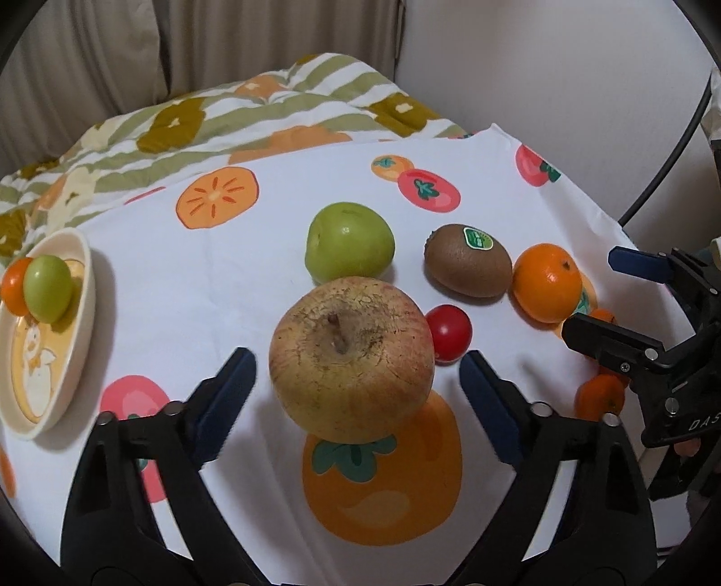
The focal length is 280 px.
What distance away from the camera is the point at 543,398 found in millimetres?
140

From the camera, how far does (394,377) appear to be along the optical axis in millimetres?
90

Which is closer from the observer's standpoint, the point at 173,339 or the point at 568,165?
the point at 173,339

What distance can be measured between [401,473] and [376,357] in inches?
3.15

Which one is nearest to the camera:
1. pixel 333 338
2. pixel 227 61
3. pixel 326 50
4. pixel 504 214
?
pixel 333 338

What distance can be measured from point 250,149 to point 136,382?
1.860 ft

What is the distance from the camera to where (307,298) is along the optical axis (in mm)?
114

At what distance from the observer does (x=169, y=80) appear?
2.232 ft

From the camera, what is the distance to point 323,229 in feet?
0.491

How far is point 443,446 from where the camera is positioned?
0.411ft

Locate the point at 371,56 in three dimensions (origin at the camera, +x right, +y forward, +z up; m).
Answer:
(0.060, 1.017, 1.046)

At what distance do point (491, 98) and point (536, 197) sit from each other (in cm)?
68.7

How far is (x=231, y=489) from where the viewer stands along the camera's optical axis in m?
0.102

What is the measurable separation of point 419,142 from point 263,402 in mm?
303

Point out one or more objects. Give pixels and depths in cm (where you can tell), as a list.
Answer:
- fruit-print cloth (253, 280): 17.4 cm
- cherry tomato (449, 334): 13.9 cm
- orange (546, 282): 14.9 cm
- stickered kiwi (469, 266): 15.7 cm
- bowl (86, 289)
- green apple (349, 246): 14.6 cm

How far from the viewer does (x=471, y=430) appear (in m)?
0.131

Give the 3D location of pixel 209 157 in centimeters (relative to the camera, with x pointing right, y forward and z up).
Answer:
(-34.4, 53.3, 27.4)

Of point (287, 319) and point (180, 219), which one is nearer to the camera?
point (287, 319)
